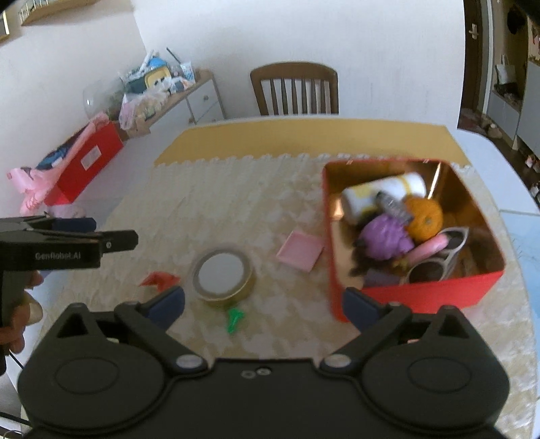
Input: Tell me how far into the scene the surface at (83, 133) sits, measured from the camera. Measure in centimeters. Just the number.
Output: 53.1
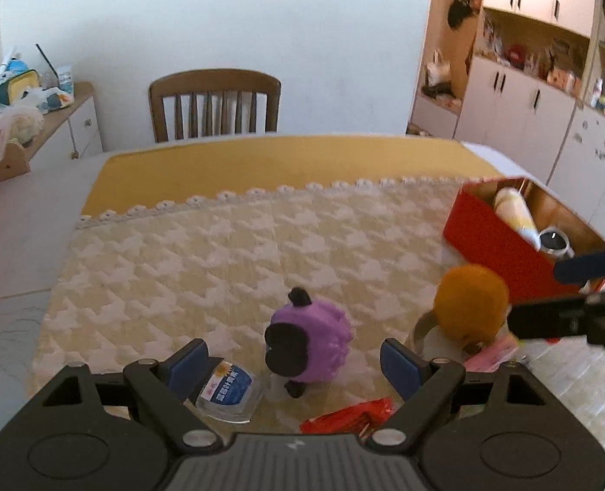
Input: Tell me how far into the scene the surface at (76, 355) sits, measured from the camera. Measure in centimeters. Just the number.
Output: 18.6
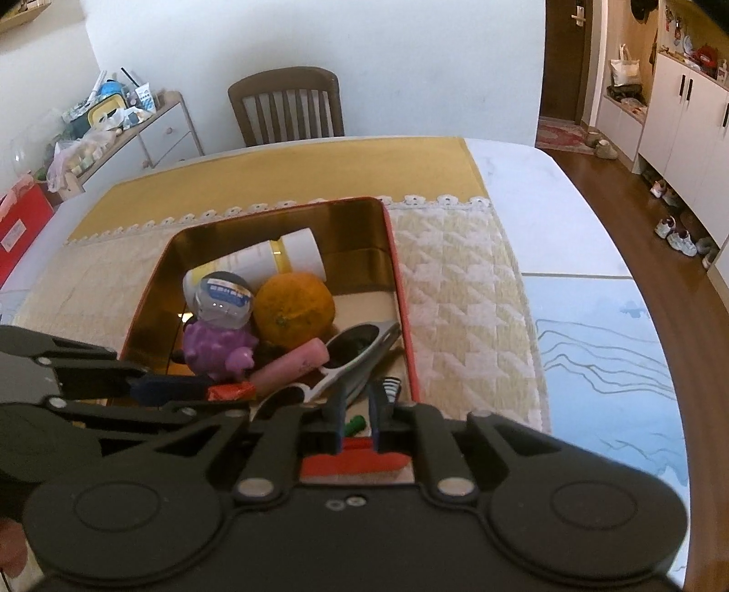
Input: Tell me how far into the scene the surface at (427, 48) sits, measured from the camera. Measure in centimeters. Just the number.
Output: 81.5
